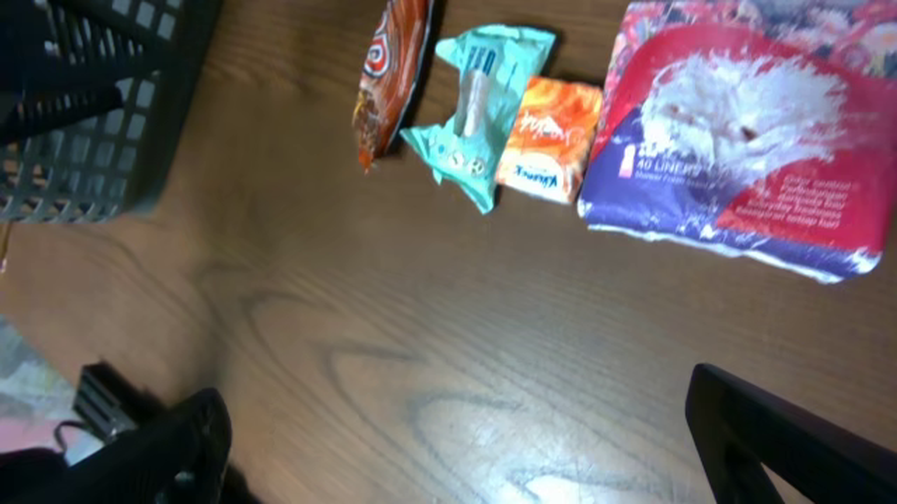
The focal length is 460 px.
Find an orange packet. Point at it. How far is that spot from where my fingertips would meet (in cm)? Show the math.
Where the fingertips would meet: at (443, 416), depth: about 9.5 cm
Orange packet: at (550, 142), depth: about 27.6 cm
Forward = object depth - fingertip depth = 27.6 - 9.5 = 18.1 cm
Right of the fingertips: about 6.4 cm
Down from the fingertips: about -10.0 cm
Straight-line distance = sqrt(forward^2 + right^2 + down^2) = sqrt(18.1^2 + 6.4^2 + (-10.0)^2) = 21.6 cm
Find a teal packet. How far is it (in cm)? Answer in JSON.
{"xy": [496, 53], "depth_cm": 29.6}
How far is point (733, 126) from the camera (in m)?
0.207
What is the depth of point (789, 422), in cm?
6.7
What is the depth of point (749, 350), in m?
0.249
